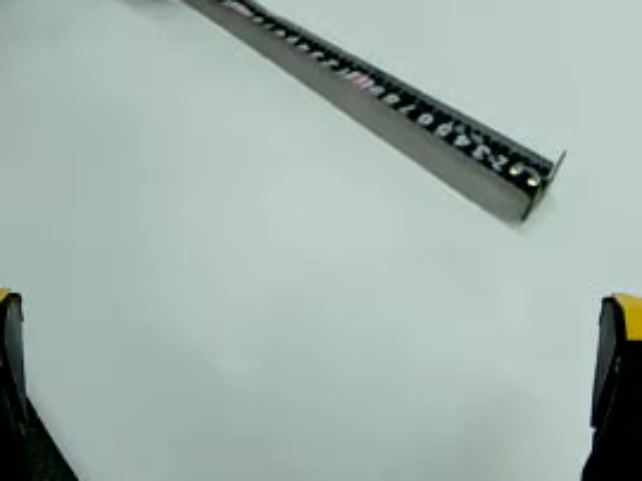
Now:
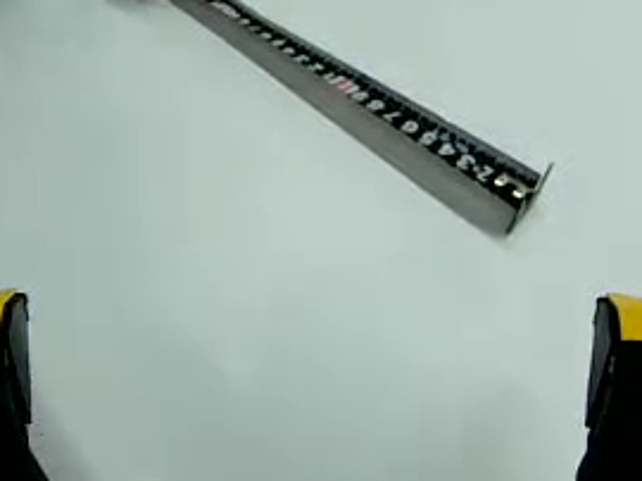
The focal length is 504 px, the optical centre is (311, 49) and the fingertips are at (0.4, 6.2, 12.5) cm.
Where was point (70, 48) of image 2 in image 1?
[78, 47]
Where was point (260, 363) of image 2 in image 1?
[260, 361]
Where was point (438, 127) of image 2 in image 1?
[453, 119]
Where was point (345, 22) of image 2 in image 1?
[356, 19]
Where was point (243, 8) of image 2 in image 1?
[256, 7]
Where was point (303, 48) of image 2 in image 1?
[317, 45]
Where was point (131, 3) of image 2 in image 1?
[142, 2]
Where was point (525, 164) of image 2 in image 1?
[538, 153]
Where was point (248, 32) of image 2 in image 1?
[262, 29]
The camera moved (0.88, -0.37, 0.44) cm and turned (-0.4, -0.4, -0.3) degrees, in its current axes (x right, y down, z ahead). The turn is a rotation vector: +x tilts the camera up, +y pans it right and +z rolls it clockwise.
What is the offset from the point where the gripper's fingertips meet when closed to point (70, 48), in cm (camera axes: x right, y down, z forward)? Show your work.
In image 1: (78, 47)
Lens distortion: too large to triangulate
Depth by eye ≈ 28.2 cm
Right of the camera ≈ -14.7 cm
Down from the camera ≈ 0.0 cm
From the fingertips = (right, down, depth) − fingertips = (-14.7, 0.0, 28.2) − (0.4, 6.2, 12.5) = (-15.1, -6.2, 15.7) cm
Between the fingers? no
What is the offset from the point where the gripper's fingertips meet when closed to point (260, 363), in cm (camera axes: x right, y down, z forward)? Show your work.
In image 1: (260, 361)
Lens distortion: too large to triangulate
Depth by eye ≈ 14.2 cm
Right of the camera ≈ -1.7 cm
Down from the camera ≈ 10.3 cm
From the fingertips = (right, down, depth) − fingertips = (-1.7, 10.3, 14.2) − (0.4, 6.2, 12.5) = (-2.1, 4.1, 1.7) cm
Between the fingers? no
